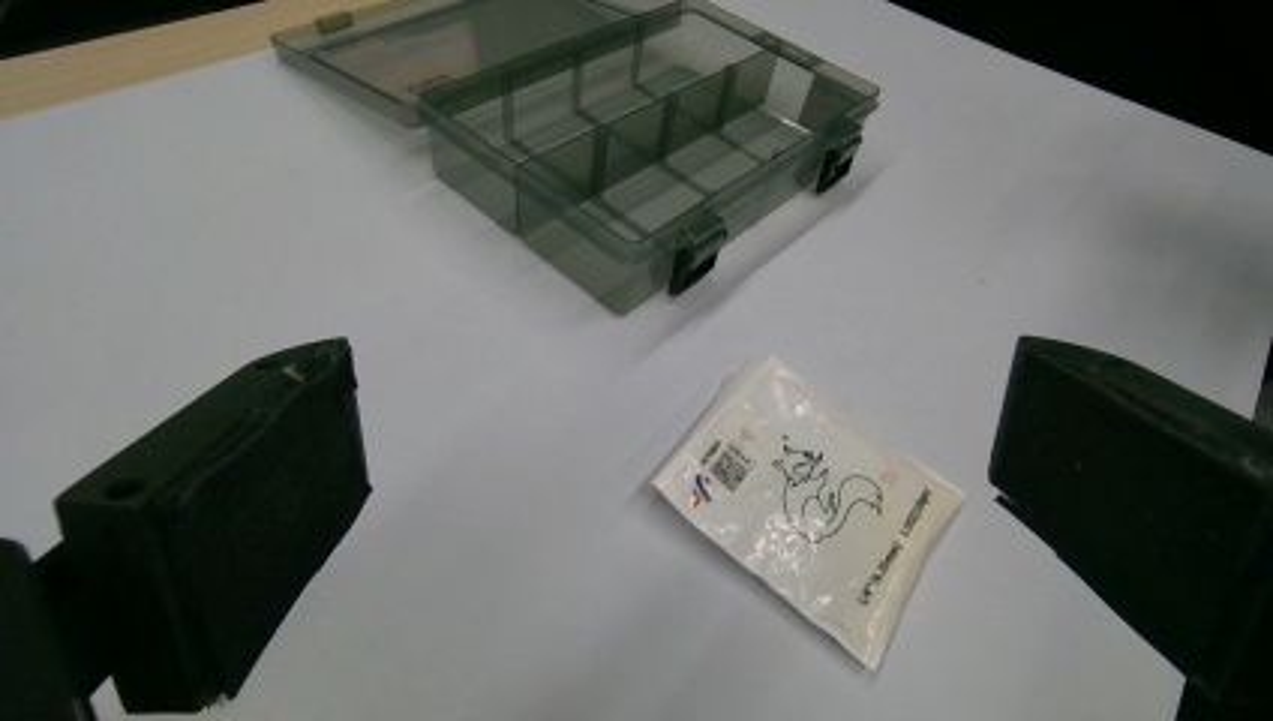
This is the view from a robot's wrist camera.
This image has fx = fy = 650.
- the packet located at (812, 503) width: 8.8 cm.
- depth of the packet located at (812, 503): 22.3 cm.
